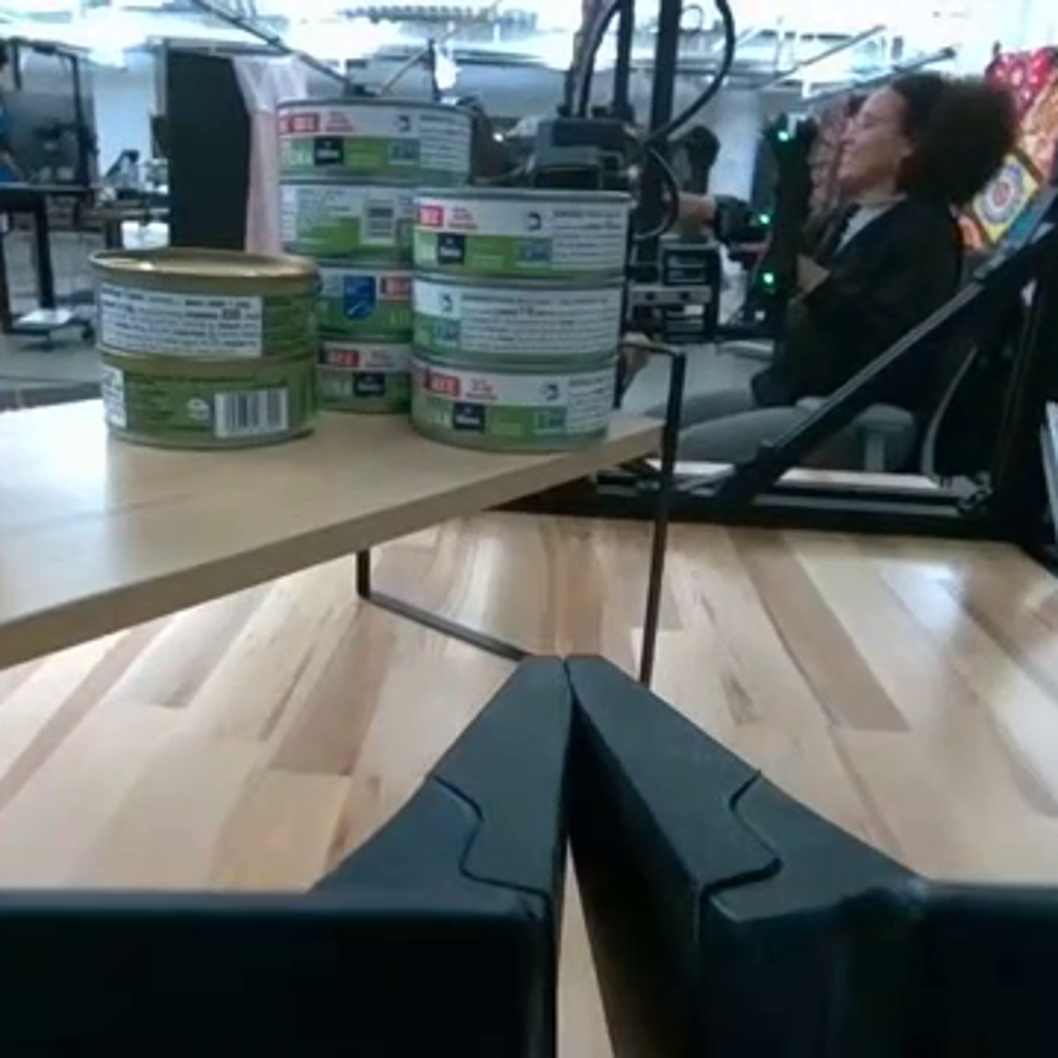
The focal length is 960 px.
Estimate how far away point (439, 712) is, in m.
0.467
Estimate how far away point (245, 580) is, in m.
0.259
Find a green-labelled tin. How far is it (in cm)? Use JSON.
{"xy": [180, 401], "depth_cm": 34.0}
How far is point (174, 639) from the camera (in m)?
0.523
